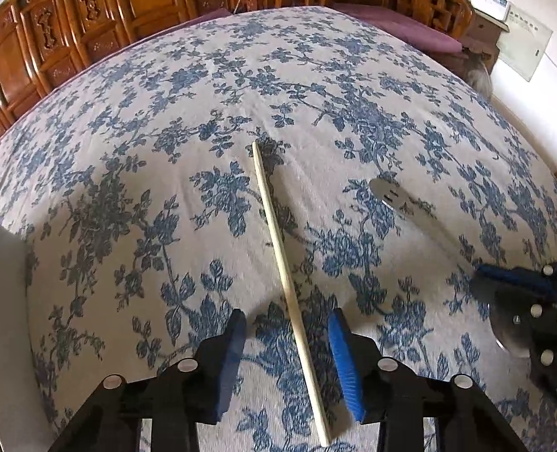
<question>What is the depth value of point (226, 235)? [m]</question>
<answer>Around 0.148 m</answer>
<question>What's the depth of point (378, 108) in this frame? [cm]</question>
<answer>Around 20.8 cm</answer>
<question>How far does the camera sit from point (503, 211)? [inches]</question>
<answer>Around 5.9 in</answer>
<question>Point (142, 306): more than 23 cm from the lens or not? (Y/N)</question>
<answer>N</answer>
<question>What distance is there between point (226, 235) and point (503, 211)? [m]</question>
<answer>Around 0.210 m</answer>
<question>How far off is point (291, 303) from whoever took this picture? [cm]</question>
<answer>Around 12.3 cm</answer>
